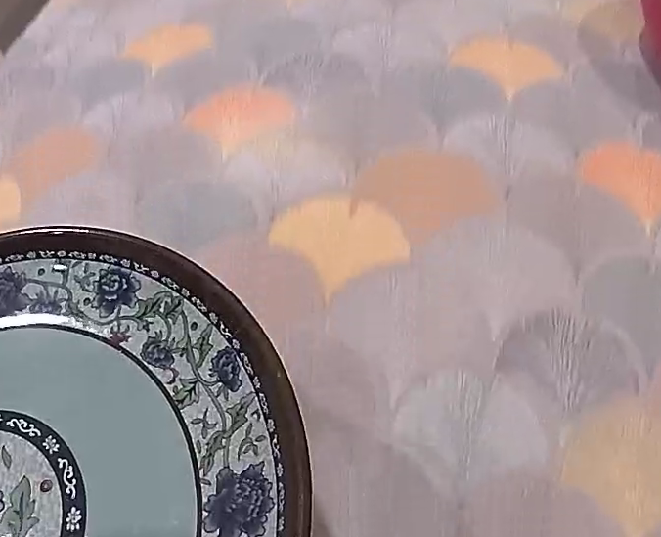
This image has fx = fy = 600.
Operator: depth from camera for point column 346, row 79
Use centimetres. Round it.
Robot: 30 cm.
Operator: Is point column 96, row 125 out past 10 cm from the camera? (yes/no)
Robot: Yes.
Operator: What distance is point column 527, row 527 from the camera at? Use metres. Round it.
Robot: 0.18 m.
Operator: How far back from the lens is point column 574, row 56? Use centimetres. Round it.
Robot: 30 cm.
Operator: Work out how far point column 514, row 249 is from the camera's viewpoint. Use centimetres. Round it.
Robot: 24 cm.
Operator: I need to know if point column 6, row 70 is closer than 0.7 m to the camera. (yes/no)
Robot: Yes.
